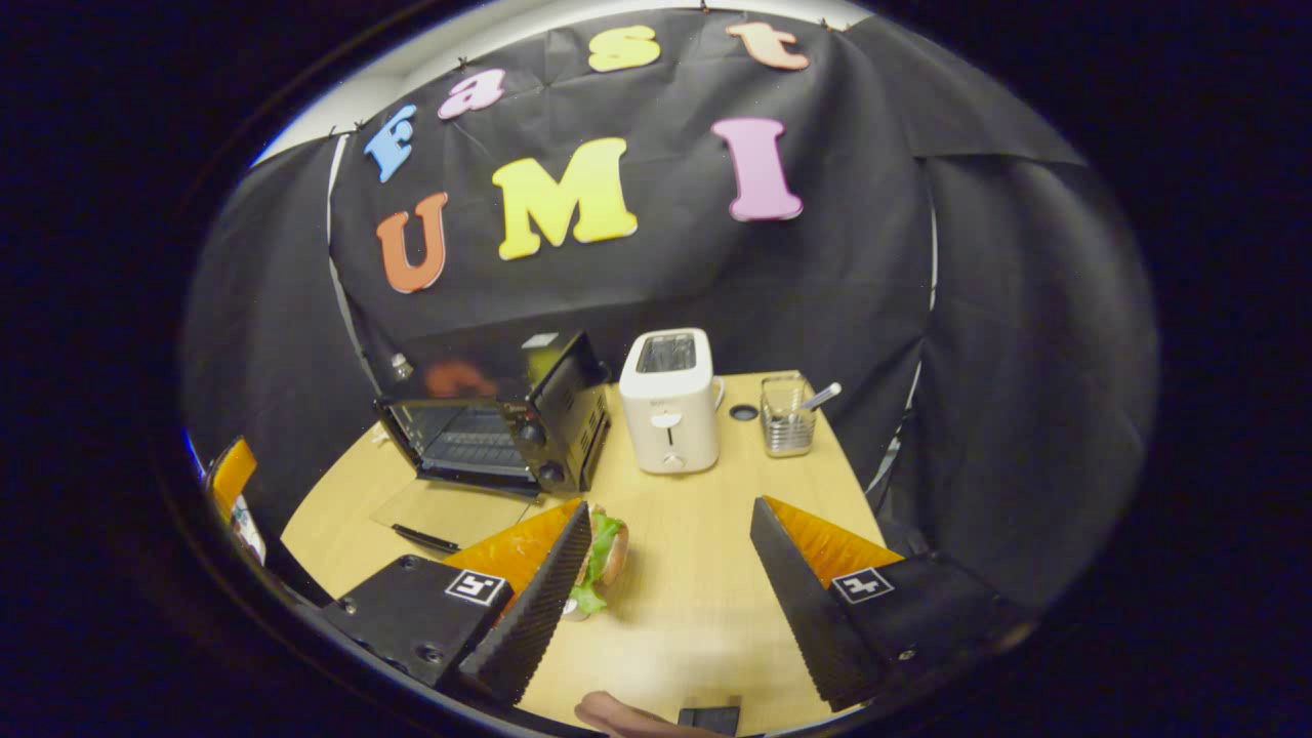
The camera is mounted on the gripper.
Operator: Looking at the picture, what's the actual width of the white toaster? No need to be exact.
Robot: 13 cm.
Operator: What is the distance between the camera and the white toaster? No need to be exact.
Robot: 43 cm.
Operator: Please report the distance between the lens and the utensil. No need to be exact.
Robot: 48 cm.
